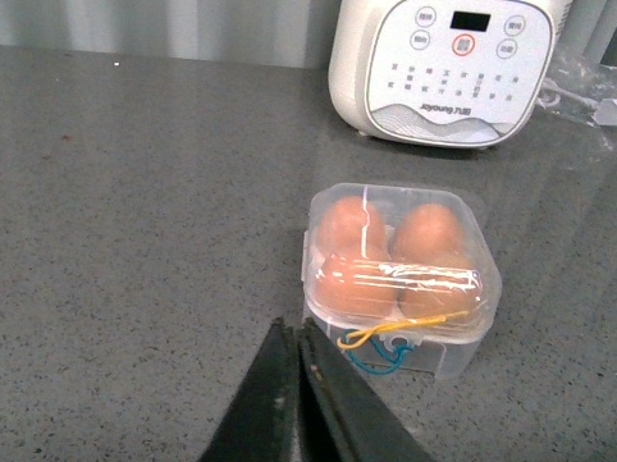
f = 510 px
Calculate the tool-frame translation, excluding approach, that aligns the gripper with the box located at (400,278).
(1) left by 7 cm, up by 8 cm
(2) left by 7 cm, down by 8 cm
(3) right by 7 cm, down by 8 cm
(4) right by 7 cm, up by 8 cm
3
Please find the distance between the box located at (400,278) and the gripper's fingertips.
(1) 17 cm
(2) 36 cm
1
